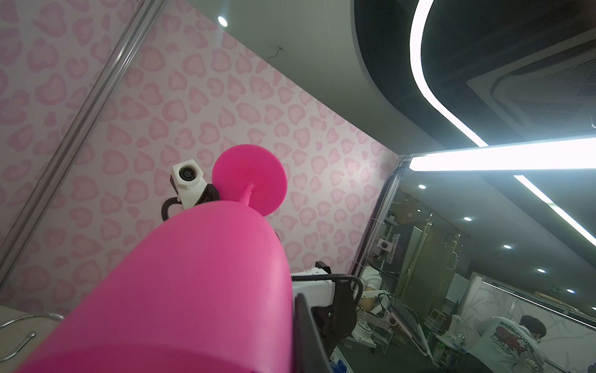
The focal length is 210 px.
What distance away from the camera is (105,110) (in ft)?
2.018

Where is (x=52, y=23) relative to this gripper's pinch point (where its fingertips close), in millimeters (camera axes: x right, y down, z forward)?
(-479, -360, 326)

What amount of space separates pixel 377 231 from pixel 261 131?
0.604 meters

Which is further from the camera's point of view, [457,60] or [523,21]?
[457,60]

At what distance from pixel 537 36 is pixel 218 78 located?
2.199 meters

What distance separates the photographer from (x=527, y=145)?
1.609 ft

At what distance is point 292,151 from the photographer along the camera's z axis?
0.796m

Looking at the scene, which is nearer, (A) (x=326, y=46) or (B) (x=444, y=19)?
(B) (x=444, y=19)

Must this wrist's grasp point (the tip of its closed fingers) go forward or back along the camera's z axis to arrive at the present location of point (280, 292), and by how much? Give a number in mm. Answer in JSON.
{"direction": "back", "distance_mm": 20}

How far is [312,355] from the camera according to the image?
2.38 inches

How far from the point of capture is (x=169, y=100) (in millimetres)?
664

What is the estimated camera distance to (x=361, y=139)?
2.879 feet

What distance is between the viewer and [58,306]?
0.601 m

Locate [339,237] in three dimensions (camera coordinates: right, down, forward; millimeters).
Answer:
(202, 198, 858)

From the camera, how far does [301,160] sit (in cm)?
80.8

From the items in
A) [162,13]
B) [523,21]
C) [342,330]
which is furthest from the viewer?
[523,21]

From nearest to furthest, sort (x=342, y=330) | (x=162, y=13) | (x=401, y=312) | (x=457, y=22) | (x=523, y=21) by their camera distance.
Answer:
1. (x=342, y=330)
2. (x=162, y=13)
3. (x=401, y=312)
4. (x=523, y=21)
5. (x=457, y=22)

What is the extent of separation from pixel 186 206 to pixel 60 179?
1.892ft

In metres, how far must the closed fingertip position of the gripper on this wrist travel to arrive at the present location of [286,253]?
0.735

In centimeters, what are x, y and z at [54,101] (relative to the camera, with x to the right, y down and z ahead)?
(-56.2, -19.1, 49.6)

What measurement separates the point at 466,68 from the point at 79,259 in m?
2.807

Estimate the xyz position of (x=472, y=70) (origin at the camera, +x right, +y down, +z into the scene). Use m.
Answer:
(1.633, -0.964, 1.854)

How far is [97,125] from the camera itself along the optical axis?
611 millimetres

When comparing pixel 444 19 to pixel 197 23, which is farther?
pixel 444 19

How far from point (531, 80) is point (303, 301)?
261.0 cm

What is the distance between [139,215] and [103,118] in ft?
0.942

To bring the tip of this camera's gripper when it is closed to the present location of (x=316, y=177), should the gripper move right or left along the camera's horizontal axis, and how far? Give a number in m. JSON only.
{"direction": "right", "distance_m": 0.107}
